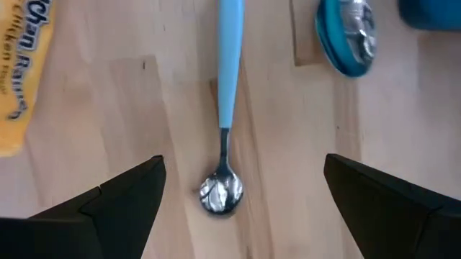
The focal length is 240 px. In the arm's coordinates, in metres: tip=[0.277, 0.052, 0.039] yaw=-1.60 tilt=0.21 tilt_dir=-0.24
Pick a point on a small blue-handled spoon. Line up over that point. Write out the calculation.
Small blue-handled spoon: at (225, 116)
Where the gripper would land: (241, 144)
Gap right in the picture: about -0.012 m
Gap up in the picture: about 0.019 m
Picture right, in the arm's axes = (cos(yaw), sin(yaw)) = (cos(-1.60), sin(-1.60)) = (-0.029, -1.000)
Picture up, in the arm's axes = (-sin(yaw), cos(yaw)) = (1.000, -0.029)
Move = gap right * picture right + gap up * picture up = -0.012 * (-0.029, -1.000) + 0.019 * (1.000, -0.029) = (0.019, 0.011) m
Target = tip + move = (0.277, 0.052) + (0.019, 0.011) = (0.296, 0.063) m
Distance to move = sqrt(0.019^2 + 0.011^2) = 0.022 m
Lined up before moving (within 0.02 m)? 0.022 >= 0.02, so no
